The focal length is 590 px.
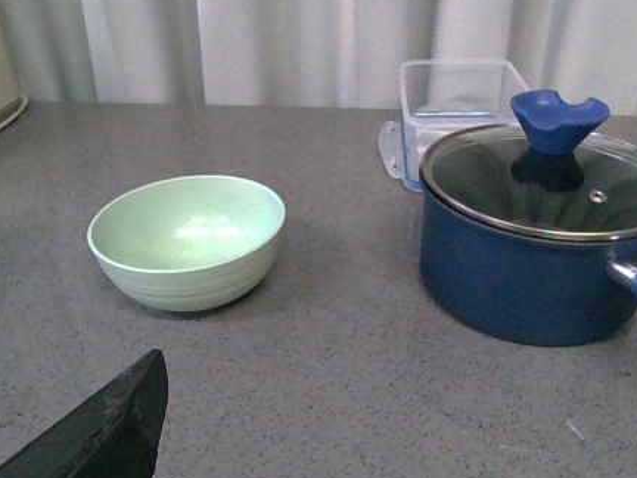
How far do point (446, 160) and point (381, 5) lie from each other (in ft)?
1.20

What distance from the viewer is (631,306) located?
14.25 inches

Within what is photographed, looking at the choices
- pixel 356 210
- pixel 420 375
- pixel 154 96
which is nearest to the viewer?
pixel 420 375

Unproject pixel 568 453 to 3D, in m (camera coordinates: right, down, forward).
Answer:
(0.132, 0.113, 0.302)

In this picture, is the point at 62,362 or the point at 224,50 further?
the point at 224,50

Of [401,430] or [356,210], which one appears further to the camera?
[356,210]

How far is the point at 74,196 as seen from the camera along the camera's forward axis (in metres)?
0.57

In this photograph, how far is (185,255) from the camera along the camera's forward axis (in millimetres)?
463

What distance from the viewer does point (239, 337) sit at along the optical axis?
1.281 feet

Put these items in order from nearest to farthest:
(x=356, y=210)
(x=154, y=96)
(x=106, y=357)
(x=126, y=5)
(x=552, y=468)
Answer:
(x=552, y=468)
(x=106, y=357)
(x=356, y=210)
(x=126, y=5)
(x=154, y=96)

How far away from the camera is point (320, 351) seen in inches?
14.79

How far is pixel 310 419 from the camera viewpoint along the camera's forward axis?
329mm

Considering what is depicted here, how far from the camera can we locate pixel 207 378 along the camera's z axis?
0.36m

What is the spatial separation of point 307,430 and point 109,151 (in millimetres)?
457

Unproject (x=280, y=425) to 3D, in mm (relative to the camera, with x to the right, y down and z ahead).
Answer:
(-20, 103, 327)

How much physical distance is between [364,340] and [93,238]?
7.55 inches

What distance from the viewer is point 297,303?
1.377 feet

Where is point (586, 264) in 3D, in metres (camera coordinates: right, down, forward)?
(0.153, 0.015, 0.328)

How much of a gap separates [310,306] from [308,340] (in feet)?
0.12

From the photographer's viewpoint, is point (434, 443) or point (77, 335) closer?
point (434, 443)

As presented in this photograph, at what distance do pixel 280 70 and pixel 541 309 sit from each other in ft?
1.77

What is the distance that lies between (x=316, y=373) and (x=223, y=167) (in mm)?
324

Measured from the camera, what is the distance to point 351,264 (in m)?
0.46
